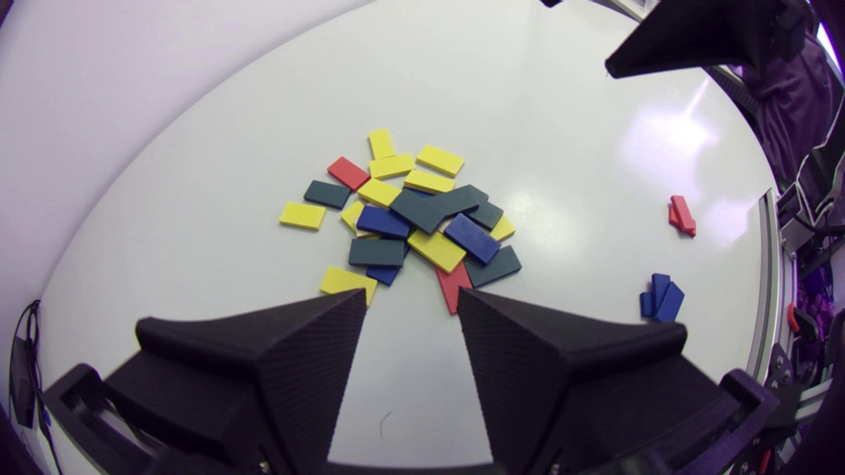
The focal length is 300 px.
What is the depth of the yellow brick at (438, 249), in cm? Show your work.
True size ~ 4.1 cm
Endpoints: (414, 231), (457, 263)
Size in the image = sqrt((457 - 414)**2 + (263 - 231)**2) = 54 px
Distance from the camera = focal length * true size / size in the image = 300 * 4.1 / 54 = 22.8 cm
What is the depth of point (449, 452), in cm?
15.6
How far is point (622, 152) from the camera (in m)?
0.279
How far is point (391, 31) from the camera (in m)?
0.451
